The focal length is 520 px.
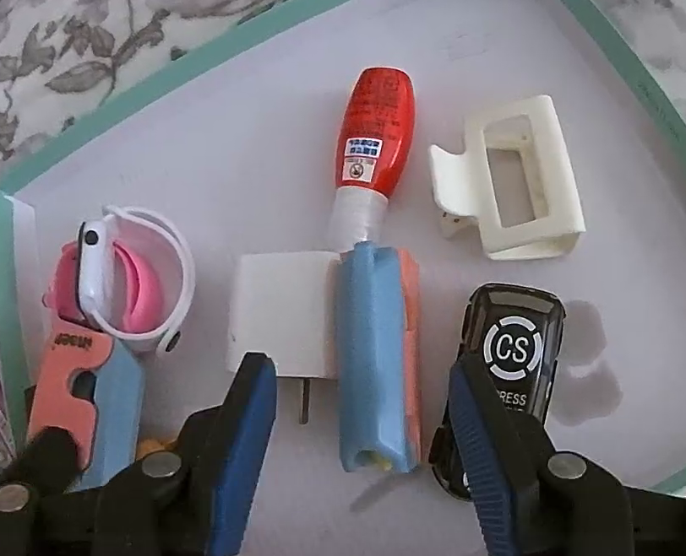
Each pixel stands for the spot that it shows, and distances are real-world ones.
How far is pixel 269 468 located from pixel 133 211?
0.380 feet

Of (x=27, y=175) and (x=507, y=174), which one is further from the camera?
(x=27, y=175)

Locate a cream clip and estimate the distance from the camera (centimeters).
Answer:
(514,174), 16.8 centimeters

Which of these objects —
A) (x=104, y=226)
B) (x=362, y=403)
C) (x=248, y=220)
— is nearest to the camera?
(x=362, y=403)

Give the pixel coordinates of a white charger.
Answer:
(274,310)

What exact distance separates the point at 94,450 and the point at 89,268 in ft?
0.22

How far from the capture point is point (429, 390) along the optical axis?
0.587 feet

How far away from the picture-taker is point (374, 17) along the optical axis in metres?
0.22

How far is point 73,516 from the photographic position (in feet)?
0.24

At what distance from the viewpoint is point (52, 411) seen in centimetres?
16.3

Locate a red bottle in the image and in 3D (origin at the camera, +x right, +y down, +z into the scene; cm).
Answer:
(374, 134), at (1.2, -5.3, 18.5)

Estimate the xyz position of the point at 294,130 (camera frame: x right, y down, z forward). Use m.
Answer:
(-0.021, -0.063, 0.217)

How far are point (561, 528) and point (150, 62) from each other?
0.932 feet

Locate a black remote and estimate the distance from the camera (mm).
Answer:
(514,344), 150 mm

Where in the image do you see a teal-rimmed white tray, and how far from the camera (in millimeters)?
(656, 255), 166 millimeters

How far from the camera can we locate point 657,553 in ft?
0.20

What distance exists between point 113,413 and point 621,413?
17.7cm

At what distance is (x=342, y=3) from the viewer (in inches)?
8.28

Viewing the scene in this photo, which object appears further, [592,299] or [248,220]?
[248,220]

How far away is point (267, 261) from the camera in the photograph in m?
0.18

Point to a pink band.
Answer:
[134,276]

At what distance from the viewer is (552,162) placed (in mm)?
154

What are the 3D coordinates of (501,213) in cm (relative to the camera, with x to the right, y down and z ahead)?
(5.3, -2.1, 16.7)
